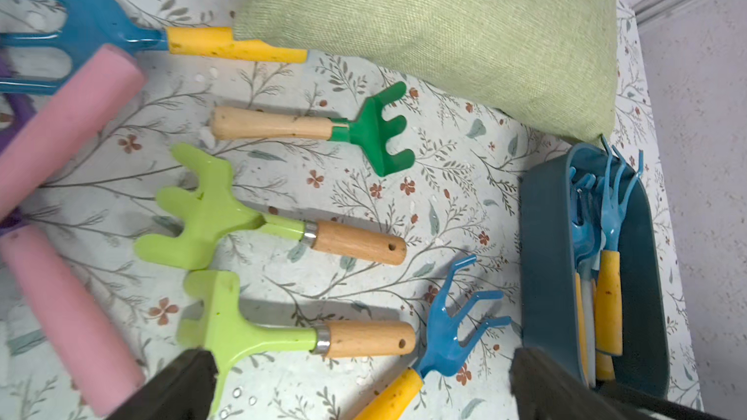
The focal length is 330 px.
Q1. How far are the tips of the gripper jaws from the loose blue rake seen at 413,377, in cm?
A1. 19.0 centimetres

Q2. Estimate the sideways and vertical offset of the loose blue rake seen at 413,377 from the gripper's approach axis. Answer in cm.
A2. right 3.3 centimetres, then down 15.7 centimetres

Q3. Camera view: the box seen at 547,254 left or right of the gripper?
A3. right

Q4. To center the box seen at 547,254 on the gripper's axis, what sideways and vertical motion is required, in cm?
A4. right 17.9 centimetres, then down 12.7 centimetres

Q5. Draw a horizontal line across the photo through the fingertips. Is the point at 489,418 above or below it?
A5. below

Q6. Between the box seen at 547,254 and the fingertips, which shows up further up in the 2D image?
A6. the box seen at 547,254

